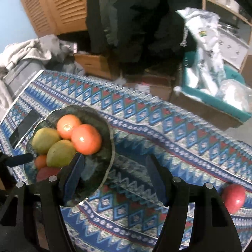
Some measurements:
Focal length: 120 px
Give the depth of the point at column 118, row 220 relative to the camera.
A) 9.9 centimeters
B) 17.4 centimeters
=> B
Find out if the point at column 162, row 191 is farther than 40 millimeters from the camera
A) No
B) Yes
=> B
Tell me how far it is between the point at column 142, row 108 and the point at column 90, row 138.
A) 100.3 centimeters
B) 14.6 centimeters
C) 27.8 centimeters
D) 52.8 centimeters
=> B
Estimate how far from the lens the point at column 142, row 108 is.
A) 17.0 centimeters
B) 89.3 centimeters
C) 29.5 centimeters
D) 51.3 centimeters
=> C
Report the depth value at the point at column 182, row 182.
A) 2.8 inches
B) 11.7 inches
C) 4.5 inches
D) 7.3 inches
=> A
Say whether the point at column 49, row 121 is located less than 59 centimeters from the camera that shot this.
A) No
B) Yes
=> B
